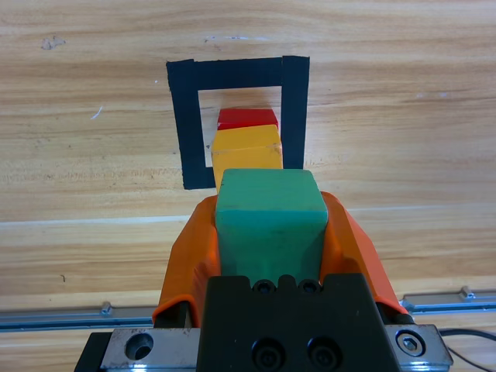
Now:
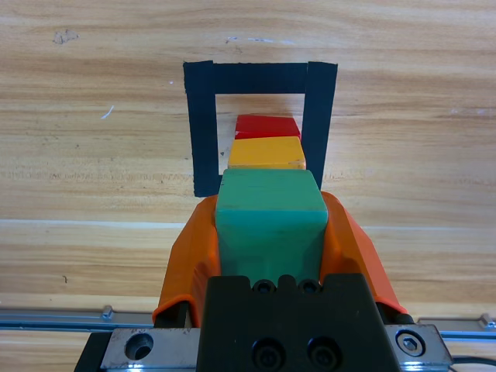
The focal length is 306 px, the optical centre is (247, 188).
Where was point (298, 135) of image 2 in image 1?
[277, 124]
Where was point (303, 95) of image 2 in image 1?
[280, 87]
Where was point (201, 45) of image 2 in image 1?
[182, 45]
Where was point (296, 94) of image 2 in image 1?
[273, 87]
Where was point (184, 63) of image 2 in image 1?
[167, 63]
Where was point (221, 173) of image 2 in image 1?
[208, 165]
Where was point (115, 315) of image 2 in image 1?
[114, 311]
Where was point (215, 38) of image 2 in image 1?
[195, 38]
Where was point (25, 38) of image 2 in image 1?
[15, 45]
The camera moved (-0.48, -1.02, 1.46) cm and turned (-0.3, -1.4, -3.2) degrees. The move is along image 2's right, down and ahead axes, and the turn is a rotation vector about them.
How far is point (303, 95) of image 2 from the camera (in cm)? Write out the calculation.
Match in image 1: (280, 87)
Lens distortion: small
With the camera's turn undone = (280, 87) rotated by (0.3, 1.4, 3.2) degrees = (293, 87)
Disparity in x = 293 - 303 = -10 px
Pixels from centre = 293 - 247 = 46 px
Depth = (focal length * move right - pixels from centre * move ahead) / disparity = (306 * (-0.48) - 46 * 1.46) / (-10) = (-146.88 - 67.16) / (-10) = -214.04 / (-10) = 21.4 cm
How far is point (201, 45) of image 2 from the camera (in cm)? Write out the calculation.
Match in image 1: (182, 45)
Lens distortion: small
With the camera's turn undone = (182, 45) rotated by (0.3, 1.4, 3.2) degrees = (198, 41)
Disparity in y = 41 - 45 = -4 px, too small to triangulate
Estimated depth ≈ 19.8 cm
